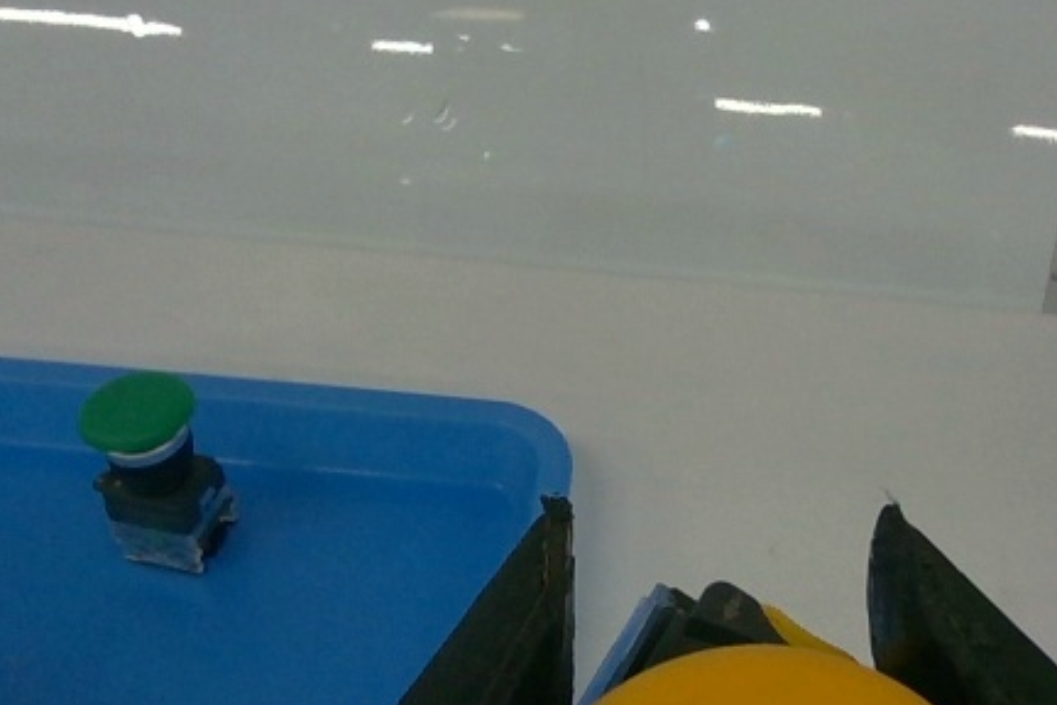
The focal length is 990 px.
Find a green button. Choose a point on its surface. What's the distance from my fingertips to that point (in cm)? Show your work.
Where the fingertips would meet: at (721, 557), depth ≈ 10.1 cm
Green button: at (138, 412), depth ≈ 34.0 cm
Ahead = object depth - fingertip depth = 34.0 - 10.1 = 23.9 cm
Right of the fingertips ≈ -18.0 cm
Down from the fingertips ≈ 0.4 cm
Total distance = √(ahead² + right² + down²) = √(23.9² + (-18.0)² + 0.4²) = 29.9 cm
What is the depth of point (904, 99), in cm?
54.3
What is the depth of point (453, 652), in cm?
7.7
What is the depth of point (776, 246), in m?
0.567
